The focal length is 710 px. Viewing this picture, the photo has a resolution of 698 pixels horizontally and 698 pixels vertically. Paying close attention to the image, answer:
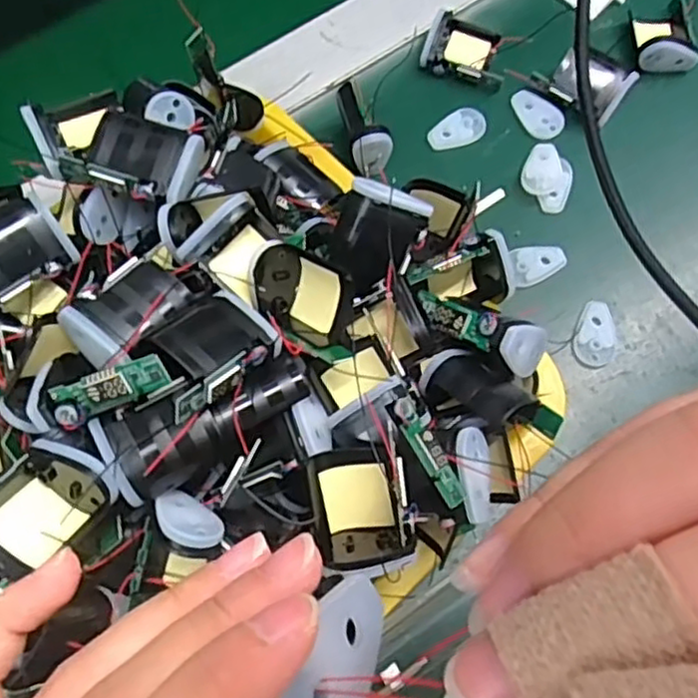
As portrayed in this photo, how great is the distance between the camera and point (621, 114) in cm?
41.6

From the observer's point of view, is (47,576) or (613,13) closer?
(47,576)

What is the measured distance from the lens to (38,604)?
15.3cm

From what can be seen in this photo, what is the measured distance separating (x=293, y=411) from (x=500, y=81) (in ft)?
0.866

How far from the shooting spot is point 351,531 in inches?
10.40

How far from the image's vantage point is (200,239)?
276 mm

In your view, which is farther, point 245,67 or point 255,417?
point 245,67

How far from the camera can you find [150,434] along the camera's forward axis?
0.254 meters

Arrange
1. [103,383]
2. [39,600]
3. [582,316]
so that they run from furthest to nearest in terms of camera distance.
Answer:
[582,316]
[103,383]
[39,600]

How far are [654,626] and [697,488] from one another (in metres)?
0.020

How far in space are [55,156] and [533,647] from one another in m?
0.279

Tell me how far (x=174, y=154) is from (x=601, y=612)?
0.839 ft

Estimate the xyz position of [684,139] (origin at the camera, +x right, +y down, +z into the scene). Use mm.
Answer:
(197, -124, 414)

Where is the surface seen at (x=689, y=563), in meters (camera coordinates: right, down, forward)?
(0.044, 0.028, 0.092)

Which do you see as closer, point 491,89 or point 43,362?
point 43,362

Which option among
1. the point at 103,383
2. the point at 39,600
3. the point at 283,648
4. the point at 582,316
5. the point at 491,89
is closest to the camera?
the point at 283,648

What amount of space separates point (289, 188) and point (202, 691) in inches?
10.44

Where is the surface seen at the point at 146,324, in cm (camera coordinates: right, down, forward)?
(-7.6, -0.9, 26.3)

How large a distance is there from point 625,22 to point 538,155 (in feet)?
0.376

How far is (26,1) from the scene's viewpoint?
2.136 ft

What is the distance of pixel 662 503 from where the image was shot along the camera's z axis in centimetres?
9.9

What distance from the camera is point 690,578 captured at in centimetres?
9.1

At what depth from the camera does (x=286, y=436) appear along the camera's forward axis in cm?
27.1
